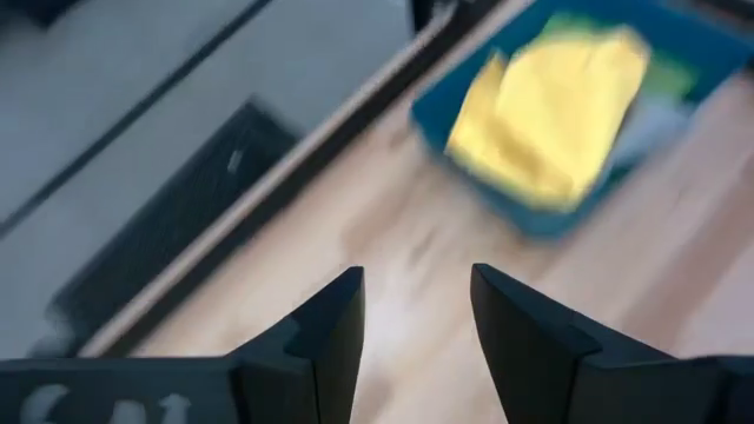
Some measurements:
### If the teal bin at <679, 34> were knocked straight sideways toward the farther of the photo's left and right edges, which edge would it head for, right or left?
Left.

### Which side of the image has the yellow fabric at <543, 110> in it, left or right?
Right.

